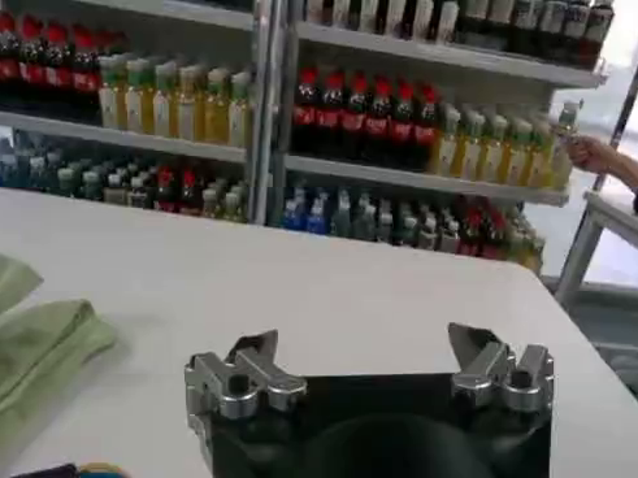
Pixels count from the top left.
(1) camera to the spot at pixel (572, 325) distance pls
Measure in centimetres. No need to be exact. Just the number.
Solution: 47
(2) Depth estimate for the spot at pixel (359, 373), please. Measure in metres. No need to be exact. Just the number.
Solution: 0.36
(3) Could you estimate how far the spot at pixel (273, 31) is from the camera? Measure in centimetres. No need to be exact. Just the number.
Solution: 109
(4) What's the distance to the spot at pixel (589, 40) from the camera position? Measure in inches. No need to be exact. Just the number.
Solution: 46
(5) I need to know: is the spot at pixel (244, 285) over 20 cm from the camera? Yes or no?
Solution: yes
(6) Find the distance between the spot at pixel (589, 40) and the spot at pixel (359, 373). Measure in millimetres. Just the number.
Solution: 1275
